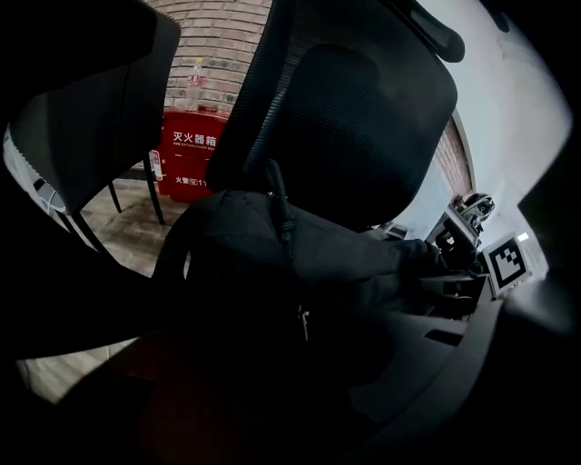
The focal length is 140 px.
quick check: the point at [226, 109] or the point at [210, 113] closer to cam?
the point at [210, 113]
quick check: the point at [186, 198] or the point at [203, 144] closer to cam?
the point at [203, 144]
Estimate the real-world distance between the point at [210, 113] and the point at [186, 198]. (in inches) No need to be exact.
20 inches
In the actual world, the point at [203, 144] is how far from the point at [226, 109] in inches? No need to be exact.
10 inches
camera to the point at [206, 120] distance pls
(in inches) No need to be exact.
17 inches
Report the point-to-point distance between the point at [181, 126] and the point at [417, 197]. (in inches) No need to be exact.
40 inches
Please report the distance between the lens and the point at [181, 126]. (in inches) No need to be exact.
16 inches
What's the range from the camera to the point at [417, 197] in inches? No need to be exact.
16 inches
